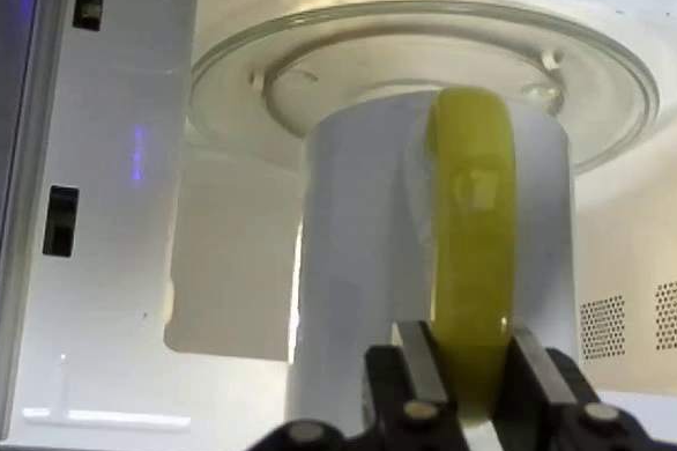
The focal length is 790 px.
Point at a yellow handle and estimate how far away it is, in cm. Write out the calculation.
Position in the image: (471, 138)
Opposite edges: (469, 89), (477, 416)
Span in the image = √((477 − 469)² + (416 − 89)²) = 327 px
Real span ≈ 7.0 cm
Distance from the camera = focal length × real span ÷ span in the image = 790 × 7.0 ÷ 327 = 16.9 cm
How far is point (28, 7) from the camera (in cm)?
26.9
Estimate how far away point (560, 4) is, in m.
0.360
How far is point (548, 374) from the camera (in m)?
0.146
